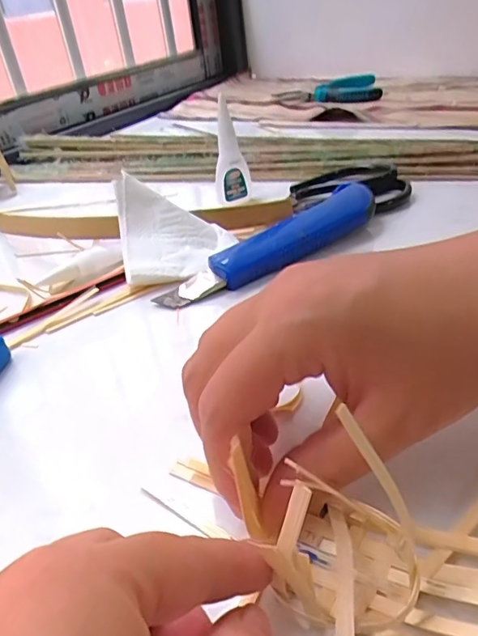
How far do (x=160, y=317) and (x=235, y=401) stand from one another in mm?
157

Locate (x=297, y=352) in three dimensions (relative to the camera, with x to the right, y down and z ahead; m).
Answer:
(0.018, 0.011, 0.155)

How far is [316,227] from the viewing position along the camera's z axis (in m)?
0.34

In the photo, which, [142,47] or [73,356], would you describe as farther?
[142,47]

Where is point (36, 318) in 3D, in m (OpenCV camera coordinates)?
(-0.126, 0.000, 0.316)

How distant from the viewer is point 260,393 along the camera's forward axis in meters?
0.16

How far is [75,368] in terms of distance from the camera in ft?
0.93

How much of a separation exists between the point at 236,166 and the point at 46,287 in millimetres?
179

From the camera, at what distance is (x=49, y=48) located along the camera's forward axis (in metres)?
0.74

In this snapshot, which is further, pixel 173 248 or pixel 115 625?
pixel 173 248

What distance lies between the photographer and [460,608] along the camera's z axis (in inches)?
5.87

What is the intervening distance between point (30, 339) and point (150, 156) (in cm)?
29.7

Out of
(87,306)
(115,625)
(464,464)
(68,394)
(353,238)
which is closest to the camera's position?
(115,625)

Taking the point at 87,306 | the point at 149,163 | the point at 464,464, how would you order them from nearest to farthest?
the point at 464,464
the point at 87,306
the point at 149,163

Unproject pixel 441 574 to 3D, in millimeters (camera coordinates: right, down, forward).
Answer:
(64, 81, 160)

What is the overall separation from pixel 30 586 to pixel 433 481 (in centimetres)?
15.0

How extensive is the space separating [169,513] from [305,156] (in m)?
0.38

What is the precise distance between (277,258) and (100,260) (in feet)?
0.41

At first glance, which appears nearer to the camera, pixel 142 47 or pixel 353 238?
pixel 353 238

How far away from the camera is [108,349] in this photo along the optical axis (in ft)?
0.96

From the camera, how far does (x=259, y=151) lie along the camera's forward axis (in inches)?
19.34

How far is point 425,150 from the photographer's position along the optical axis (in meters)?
0.45

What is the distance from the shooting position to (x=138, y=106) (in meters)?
0.75
